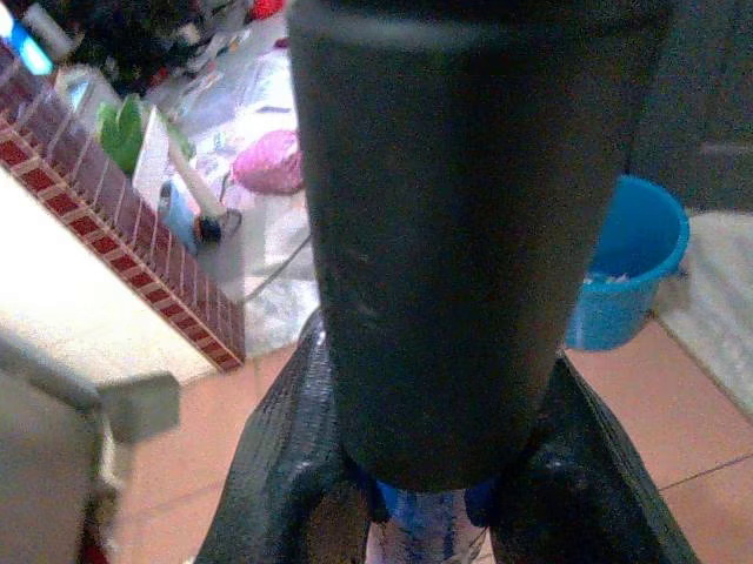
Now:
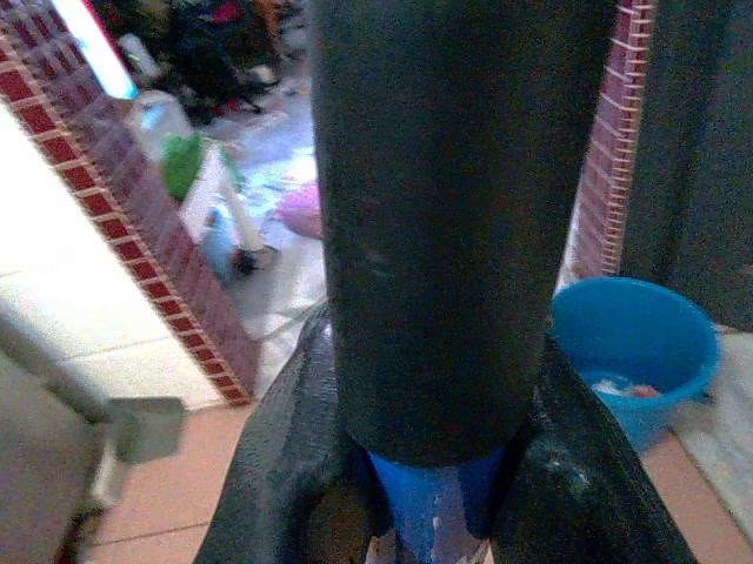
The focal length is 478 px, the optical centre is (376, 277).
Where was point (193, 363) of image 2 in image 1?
[177, 335]
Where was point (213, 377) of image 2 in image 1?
[200, 347]
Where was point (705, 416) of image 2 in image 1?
[680, 293]
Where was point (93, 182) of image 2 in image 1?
[28, 158]
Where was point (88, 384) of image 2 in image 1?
[73, 375]
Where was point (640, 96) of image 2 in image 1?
out of view
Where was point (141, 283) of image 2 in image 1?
[105, 260]
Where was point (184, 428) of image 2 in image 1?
[180, 401]
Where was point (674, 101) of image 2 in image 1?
out of view
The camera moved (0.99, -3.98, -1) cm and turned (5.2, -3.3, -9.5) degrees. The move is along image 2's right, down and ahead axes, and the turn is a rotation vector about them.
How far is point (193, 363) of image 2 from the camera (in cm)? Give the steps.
Match in image 1: (177, 335)
Lens distortion: small
Without the rotation = (177, 335) rotated by (-5.2, 3.3, 9.5) degrees = (196, 346)
Parallax in y = 346 − 363 = -17 px
Pixels from centre = 346 − 277 = 69 px
Depth = (focal length × move down − pixels from centre × move ahead) ÷ parallax = (478 × (-3.98) − 69 × (-1)) ÷ (-17) = (-1902.44 − (-69)) ÷ (-17) = -1833.44 ÷ (-17) = 107.8 cm
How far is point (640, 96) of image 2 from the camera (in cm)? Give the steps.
Match in image 1: out of view, so can't triangulate
Estimated depth ≈ 78.2 cm
